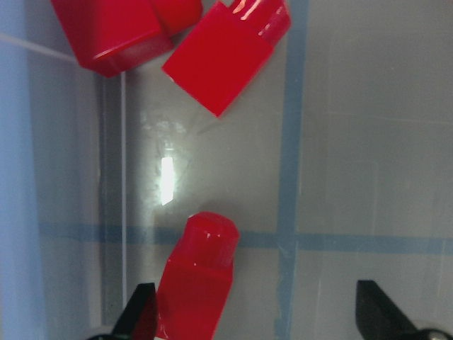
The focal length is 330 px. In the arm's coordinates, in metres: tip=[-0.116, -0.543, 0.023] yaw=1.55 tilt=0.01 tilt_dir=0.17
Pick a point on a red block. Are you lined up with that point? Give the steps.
Red block: at (231, 42)
Spot straight below the gripper: (250, 268)
Gap right in the image: about -0.009 m
Gap up in the image: about 0.113 m
Image right, in the arm's axes = (cos(yaw), sin(yaw)) = (cos(1.55), sin(1.55)) = (0.021, 1.000)
Image up, in the arm's axes = (-sin(yaw), cos(yaw)) = (-1.000, 0.021)
Move = gap right * image right + gap up * image up = -0.009 * (0.021, 1.000) + 0.113 * (-1.000, 0.021) = (-0.113, -0.007) m
New position = tip + move = (-0.116, -0.543) + (-0.113, -0.007) = (-0.229, -0.550) m
Length of the move = sqrt((-0.113)^2 + (-0.007)^2) = 0.113 m
Lined up (within 0.02 m)? 0.113 >= 0.02, so no
